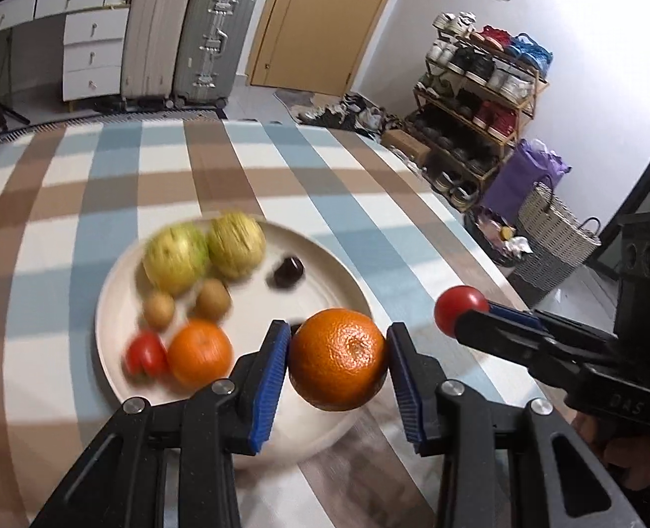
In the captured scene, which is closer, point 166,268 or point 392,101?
point 166,268

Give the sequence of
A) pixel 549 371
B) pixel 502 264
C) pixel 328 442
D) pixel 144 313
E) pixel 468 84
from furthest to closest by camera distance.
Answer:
pixel 468 84 > pixel 502 264 > pixel 144 313 > pixel 328 442 > pixel 549 371

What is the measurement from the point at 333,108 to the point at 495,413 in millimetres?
2072

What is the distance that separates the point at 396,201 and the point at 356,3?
91.07 inches

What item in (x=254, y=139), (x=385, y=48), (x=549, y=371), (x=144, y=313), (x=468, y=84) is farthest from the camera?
(x=385, y=48)

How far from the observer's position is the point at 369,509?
14.9cm

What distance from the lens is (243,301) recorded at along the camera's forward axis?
230 mm

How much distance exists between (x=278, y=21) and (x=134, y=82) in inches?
44.43

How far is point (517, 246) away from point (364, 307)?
33.25 inches

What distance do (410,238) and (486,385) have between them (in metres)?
0.199

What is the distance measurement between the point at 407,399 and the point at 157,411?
0.077 metres

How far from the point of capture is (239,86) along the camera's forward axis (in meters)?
1.911

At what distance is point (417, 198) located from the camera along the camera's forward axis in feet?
1.494

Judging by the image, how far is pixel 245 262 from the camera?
8.64 inches

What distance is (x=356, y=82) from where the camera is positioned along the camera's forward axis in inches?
91.86

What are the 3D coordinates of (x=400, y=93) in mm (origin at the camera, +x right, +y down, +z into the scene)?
(566, -1301, 2025)

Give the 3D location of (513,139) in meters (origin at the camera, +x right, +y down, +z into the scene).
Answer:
(0.966, -0.637, 1.259)

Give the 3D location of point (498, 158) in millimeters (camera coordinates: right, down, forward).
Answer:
(918, -551, 1360)

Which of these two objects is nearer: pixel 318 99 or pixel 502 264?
pixel 502 264

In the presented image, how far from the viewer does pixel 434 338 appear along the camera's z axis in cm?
26.9

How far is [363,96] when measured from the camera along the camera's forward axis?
2356mm

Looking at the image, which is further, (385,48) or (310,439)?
(385,48)

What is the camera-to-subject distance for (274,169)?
14.95 inches
